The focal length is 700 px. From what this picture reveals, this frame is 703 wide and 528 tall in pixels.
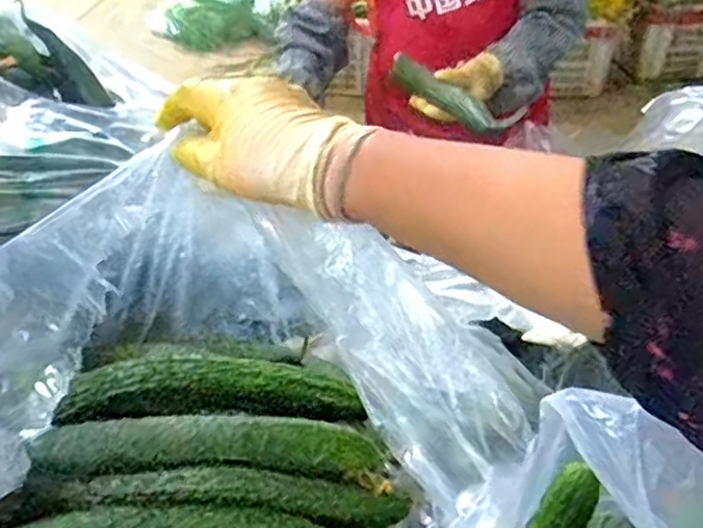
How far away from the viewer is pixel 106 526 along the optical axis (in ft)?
1.45

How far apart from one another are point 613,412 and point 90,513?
0.33 metres

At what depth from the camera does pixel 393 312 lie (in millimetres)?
463

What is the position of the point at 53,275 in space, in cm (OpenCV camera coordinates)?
(-20.8, 0.8, 48.9)

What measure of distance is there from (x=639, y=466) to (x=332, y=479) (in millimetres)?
195

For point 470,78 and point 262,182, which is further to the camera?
point 470,78

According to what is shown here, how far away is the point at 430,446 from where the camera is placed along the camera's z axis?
1.568 ft

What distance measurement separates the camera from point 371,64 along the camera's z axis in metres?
1.24

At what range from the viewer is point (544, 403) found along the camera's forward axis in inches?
16.63

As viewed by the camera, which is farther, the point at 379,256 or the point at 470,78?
the point at 470,78

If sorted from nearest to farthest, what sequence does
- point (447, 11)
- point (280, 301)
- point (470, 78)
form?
point (280, 301) → point (470, 78) → point (447, 11)

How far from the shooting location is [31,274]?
0.48 meters

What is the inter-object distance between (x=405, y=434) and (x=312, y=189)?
201mm

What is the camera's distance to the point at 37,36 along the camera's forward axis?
29.87 inches

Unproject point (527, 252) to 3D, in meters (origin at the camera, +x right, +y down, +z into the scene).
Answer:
(0.085, -0.006, 0.337)

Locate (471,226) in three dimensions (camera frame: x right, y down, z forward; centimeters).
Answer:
(6.0, -1.9, 35.0)

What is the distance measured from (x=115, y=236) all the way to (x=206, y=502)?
18.7 centimetres

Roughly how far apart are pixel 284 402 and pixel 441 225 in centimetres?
23.7

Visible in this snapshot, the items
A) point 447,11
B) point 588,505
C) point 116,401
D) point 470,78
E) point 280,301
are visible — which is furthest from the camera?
point 447,11

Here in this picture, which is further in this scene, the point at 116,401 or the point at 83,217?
the point at 116,401

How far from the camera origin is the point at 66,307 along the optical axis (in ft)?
1.65

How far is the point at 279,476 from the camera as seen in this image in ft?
1.54

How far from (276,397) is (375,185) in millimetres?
230
